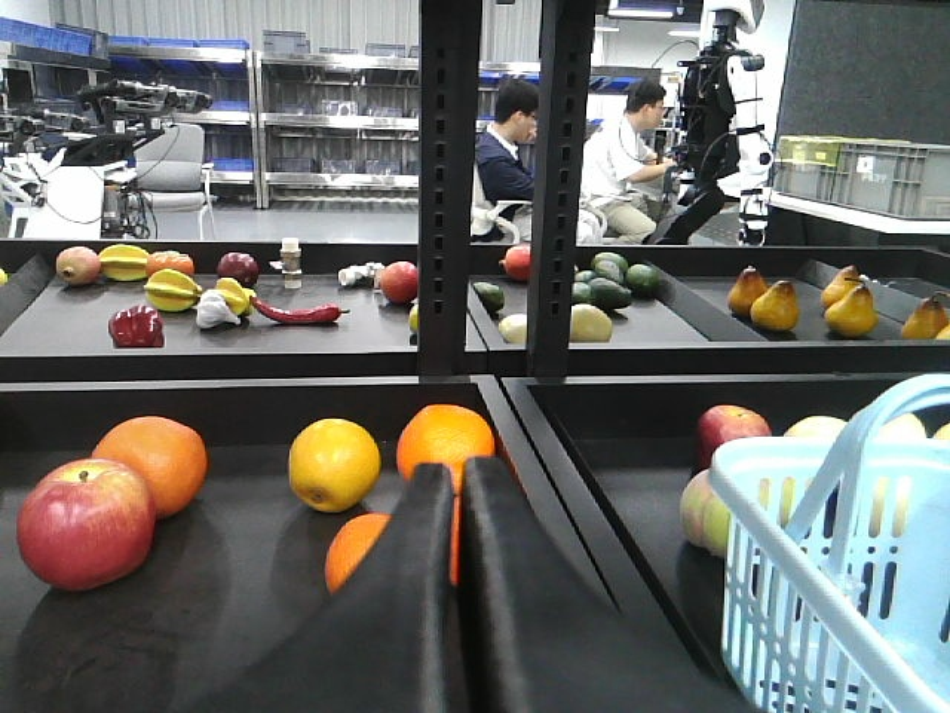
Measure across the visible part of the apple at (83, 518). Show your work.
Physical span ≈ 9.5 cm
Endpoints: (65, 463), (105, 583)
Apparent span = √((105 - 65)² + (583 - 463)²) = 126 px
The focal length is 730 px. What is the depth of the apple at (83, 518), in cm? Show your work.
Depth = focal length × physical span / apparent span = 730 × 9.5 / 126 = 55.0 cm
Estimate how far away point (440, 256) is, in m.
0.81
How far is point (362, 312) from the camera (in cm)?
131.0
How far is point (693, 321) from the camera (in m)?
1.31
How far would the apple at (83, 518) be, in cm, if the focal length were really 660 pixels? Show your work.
Depth = focal length × physical span / apparent span = 660 × 9.5 / 126 = 49.8 cm
